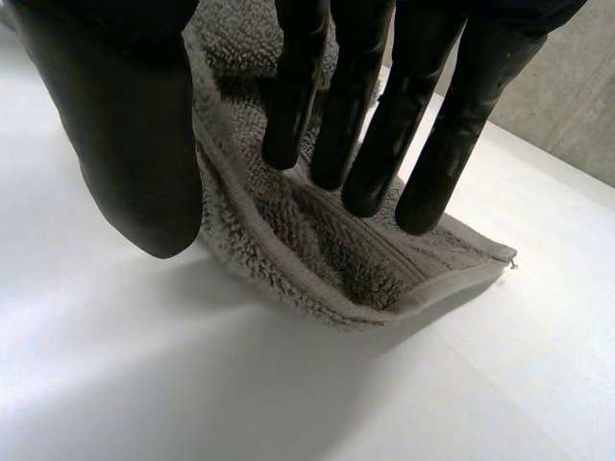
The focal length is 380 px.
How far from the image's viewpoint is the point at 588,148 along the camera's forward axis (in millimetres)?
540

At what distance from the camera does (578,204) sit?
17.38 inches

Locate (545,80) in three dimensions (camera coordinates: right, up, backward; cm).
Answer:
(36.1, 22.0, -56.1)

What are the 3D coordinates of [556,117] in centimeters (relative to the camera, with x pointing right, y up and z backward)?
(37.8, 16.4, -56.0)

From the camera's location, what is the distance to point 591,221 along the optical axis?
0.413 metres

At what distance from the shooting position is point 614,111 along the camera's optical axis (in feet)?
1.682

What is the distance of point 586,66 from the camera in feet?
1.720

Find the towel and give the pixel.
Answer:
(332, 254)

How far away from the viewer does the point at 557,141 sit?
0.565 metres

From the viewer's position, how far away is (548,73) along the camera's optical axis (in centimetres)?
55.6

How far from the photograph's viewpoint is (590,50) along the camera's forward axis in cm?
51.8
